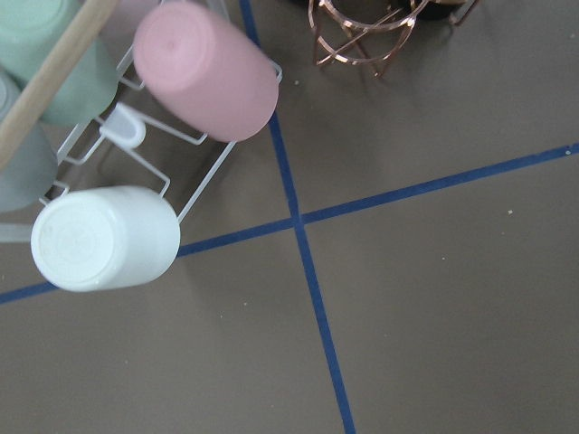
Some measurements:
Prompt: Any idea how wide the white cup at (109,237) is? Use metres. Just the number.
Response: 0.062

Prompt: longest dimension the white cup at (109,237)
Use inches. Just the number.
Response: 3.9

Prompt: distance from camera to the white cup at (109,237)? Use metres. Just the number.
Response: 0.246

